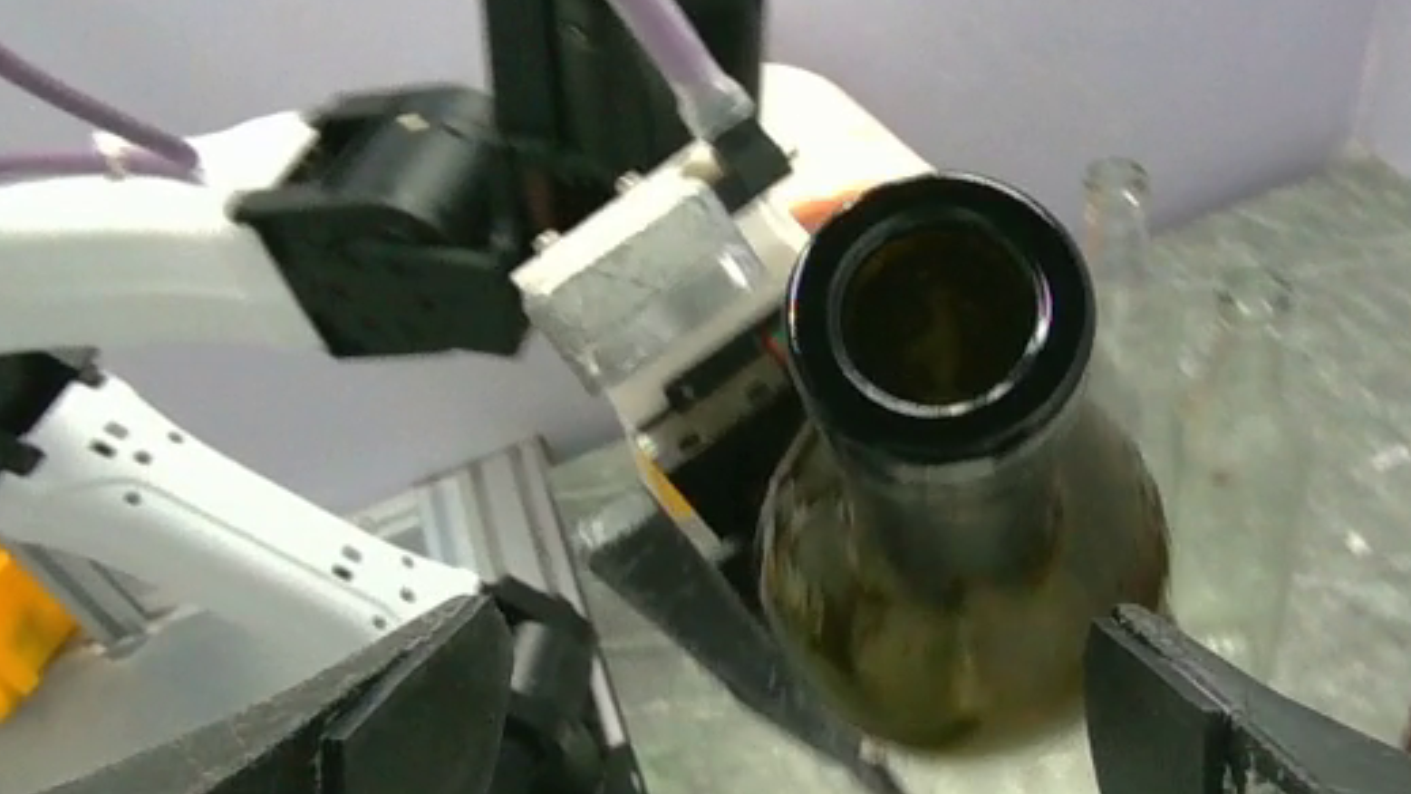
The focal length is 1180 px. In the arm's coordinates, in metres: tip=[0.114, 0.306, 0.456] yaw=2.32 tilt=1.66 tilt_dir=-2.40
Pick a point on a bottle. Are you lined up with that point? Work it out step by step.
Bottle: pixel (961, 531)
Spot straight below the gripper: below the image
Gap right in the image ≈ 0.022 m
Gap up in the image ≈ 0.003 m
Image right, in the arm's axes = (cos(yaw), sin(yaw)) = (cos(2.32), sin(2.32)) = (-0.681, 0.732)
Image up, in the arm's axes = (-sin(yaw), cos(yaw)) = (-0.732, -0.681)
Move = gap right × image right + gap up × image up = 0.022 × (-0.681, 0.732) + 0.003 × (-0.732, -0.681) = (-0.017, 0.014) m
Target = tip + move = (0.114, 0.306) + (-0.017, 0.014) = (0.097, 0.320) m
Length of the move = √((-0.017)² + 0.014²) = 0.022 m
Lined up (within 0.02 m)? 0.022 ≥ 0.02, so no
